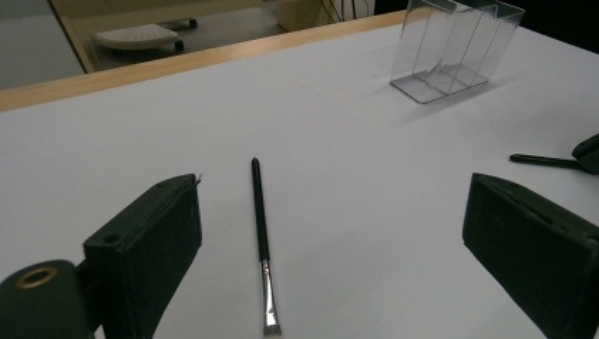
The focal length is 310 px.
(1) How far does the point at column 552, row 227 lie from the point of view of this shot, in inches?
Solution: 2.5 inches.
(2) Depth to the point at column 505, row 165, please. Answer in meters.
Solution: 0.283 meters.
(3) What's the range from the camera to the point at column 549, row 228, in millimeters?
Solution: 64 millimeters.
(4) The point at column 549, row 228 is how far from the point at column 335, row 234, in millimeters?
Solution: 166 millimeters.
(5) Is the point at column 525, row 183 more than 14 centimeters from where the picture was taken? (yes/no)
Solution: Yes.
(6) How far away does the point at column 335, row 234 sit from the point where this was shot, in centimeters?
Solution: 22.4 centimeters.
